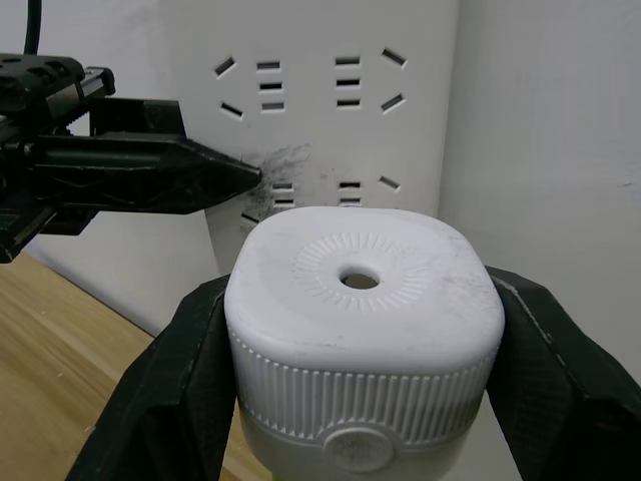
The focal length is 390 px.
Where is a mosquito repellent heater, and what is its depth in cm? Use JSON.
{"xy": [363, 321], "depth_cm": 6.9}
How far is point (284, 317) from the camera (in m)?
0.069
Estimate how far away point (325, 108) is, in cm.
13.7
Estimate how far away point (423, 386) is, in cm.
6.5
